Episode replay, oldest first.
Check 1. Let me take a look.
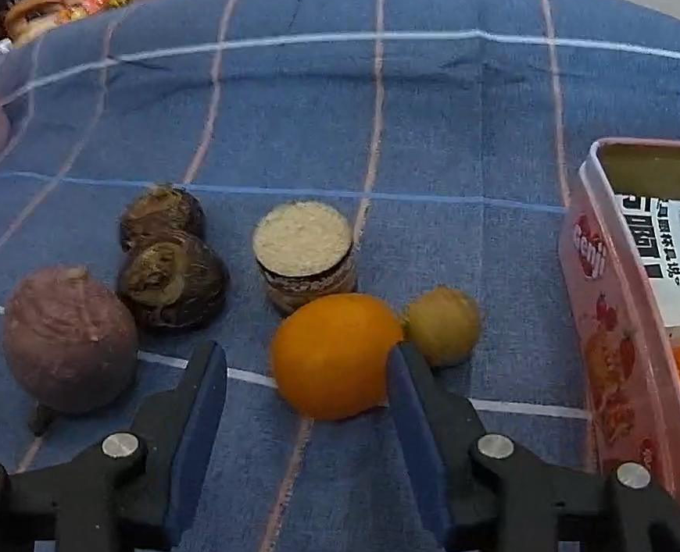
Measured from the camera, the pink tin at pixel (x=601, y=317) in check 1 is 5.2 inches away.
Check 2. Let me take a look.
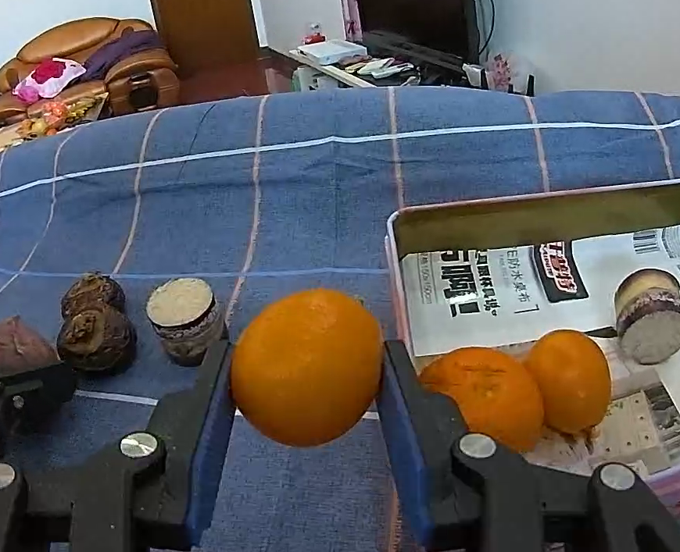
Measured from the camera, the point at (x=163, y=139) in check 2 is 12.5 inches away.
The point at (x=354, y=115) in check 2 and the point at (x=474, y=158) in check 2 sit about 3.2 inches from each other.
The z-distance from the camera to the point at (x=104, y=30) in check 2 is 119.6 inches.
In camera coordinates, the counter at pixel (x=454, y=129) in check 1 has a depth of 8.4 inches.
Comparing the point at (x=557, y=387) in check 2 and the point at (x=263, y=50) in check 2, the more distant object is the point at (x=263, y=50) in check 2.
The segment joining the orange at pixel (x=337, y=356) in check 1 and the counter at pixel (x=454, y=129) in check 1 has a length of 5.3 inches.
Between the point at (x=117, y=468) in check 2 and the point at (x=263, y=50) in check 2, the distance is 178.2 inches.
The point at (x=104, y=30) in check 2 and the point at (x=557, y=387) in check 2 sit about 155.3 inches from each other.
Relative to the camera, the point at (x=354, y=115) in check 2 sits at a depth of 11.7 inches.
